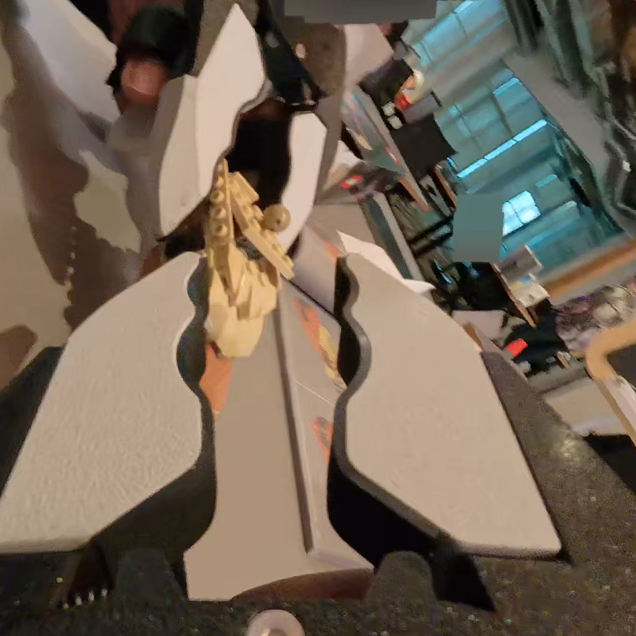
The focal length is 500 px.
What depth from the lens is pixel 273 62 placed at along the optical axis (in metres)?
0.215

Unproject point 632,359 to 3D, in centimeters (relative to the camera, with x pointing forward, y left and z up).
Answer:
(62.9, -36.1, -4.7)

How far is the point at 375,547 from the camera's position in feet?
0.246

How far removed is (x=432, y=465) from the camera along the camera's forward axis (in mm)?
75

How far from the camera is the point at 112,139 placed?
19.3 cm

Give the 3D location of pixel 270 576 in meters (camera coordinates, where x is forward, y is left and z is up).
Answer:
(0.210, 0.021, -0.106)

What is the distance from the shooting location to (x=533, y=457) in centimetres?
7.8

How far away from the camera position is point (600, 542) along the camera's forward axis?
68mm

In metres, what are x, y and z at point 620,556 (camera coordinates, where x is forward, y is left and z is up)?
(0.067, -0.036, -0.029)

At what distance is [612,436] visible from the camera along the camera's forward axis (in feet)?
8.426

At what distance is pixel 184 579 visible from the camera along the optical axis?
0.174 m

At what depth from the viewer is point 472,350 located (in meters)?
0.098
